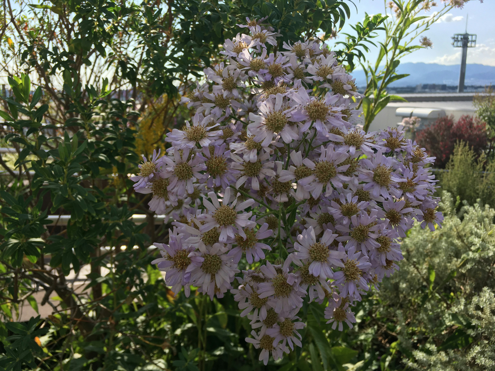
Estimate the distance between the camera and the pale purple flower cluster. In centimetres, please. A rough figure will do.
The image puts the pale purple flower cluster at a depth of 32 centimeters.
How far away from the viewer does the daisy-like flower at (175,262) sit? In centimetres, please. A rough figure will do.
Seen from the camera, the daisy-like flower at (175,262) lies at a depth of 31 centimeters.
From this vantage point, how far off is point (366,218)? In centimetres, please. A rough figure will do.
From the look of it, point (366,218) is 31 centimeters from the camera.
Tell me the distance from the viewpoint to point (366,244). In centimetres, please. A rough figure will do.
Point (366,244) has a depth from the camera of 32 centimeters.
What is the true 3D distance from the pale purple flower cluster at (284,190) to point (443,262)? In centimetres, please. A rough figure will do.
A string stretched from the pale purple flower cluster at (284,190) to point (443,262) would measure 24 centimeters.
What depth does the camera see point (443,262) at? In centimetres, please. A rough figure will do.
From the viewpoint of this photo, point (443,262) is 47 centimeters away.
